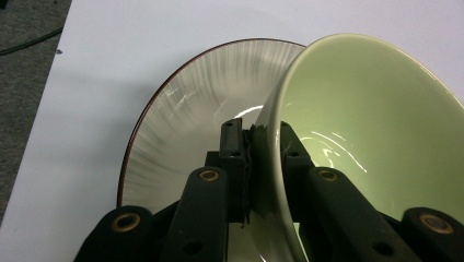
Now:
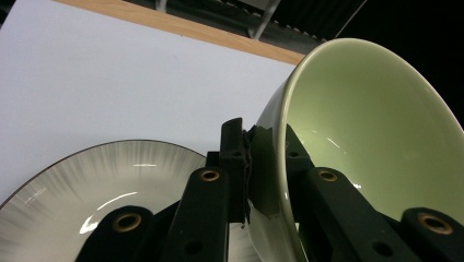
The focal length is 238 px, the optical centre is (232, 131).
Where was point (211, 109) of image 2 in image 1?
[344, 26]
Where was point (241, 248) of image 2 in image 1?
[388, 200]
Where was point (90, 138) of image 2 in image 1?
[217, 36]
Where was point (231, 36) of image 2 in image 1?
out of view
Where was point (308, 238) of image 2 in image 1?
on the gripper
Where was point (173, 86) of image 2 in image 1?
out of view
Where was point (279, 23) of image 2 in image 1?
out of view
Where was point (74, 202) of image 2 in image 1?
[214, 109]
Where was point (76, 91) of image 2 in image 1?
out of view
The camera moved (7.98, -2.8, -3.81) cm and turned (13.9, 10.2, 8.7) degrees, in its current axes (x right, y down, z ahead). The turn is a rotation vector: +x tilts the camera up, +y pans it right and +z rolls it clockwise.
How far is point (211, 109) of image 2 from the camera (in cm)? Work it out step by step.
Same point in image 1: (344, 26)
Lens distortion: small
Without the rotation = (344, 26) rotated by (-13.9, -10.2, -8.7) degrees = (279, 83)
Shift in x = 279 - 211 = 68 px
Pixels from centre = 279 - 232 = 47 px
Depth = (focal length × move right - pixels from centre × move ahead) / shift = (238 × 7.98 - 47 × (-3.81)) / 68 = (1899.24 - (-179.07)) / 68 = 2078.31 / 68 = 30.6 cm
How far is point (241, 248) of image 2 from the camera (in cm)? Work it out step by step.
Same point in image 1: (388, 200)
Lens distortion: small
Without the rotation = (388, 200) rotated by (-13.9, -10.2, -8.7) degrees = (356, 235)
Shift in x = 356 - 241 = 115 px
Pixels from centre = 356 - 232 = 124 px
Depth = (focal length × move right - pixels from centre × move ahead) / shift = (238 × 7.98 - 124 × (-3.81)) / 115 = (1899.24 - (-472.44)) / 115 = 2371.68 / 115 = 20.6 cm
